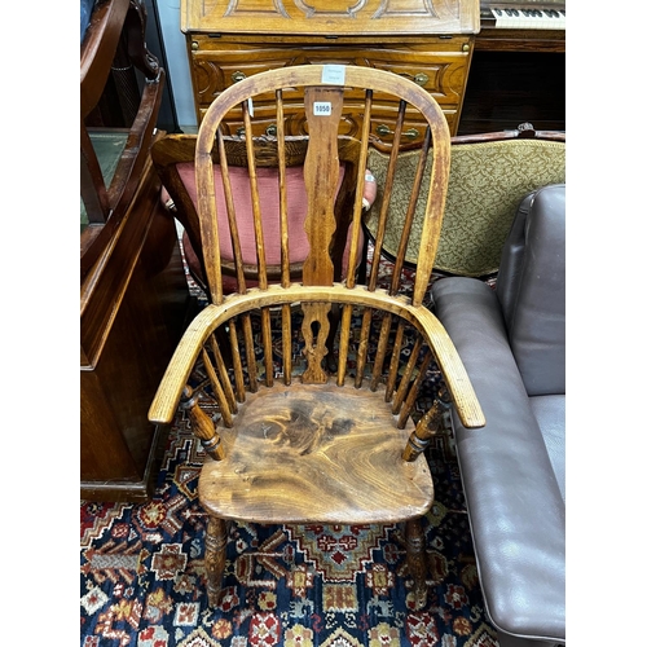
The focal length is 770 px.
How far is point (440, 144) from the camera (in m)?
1.320
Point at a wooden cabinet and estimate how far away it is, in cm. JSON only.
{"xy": [127, 346], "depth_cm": 161.1}
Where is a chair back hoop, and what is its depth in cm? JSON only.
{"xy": [317, 161], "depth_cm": 136.6}
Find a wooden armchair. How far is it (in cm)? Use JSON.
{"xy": [316, 406], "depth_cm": 154.6}
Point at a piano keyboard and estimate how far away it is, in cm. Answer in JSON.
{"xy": [528, 18], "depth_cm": 240.6}
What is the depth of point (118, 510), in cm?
177.1
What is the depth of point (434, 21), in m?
2.215
